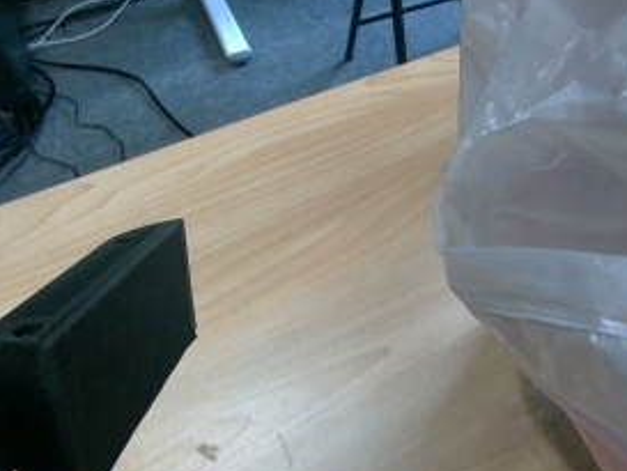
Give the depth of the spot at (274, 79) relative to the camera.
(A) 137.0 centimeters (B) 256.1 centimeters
(A) 137.0 centimeters
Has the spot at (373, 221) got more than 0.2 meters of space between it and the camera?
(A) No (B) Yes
(B) Yes
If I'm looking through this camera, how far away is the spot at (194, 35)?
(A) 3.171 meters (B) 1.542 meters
(B) 1.542 meters
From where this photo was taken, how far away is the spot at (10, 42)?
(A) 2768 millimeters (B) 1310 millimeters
(B) 1310 millimeters
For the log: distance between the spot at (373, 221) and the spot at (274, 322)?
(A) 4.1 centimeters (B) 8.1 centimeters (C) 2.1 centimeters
(B) 8.1 centimeters
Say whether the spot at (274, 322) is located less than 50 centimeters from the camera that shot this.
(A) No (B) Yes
(B) Yes
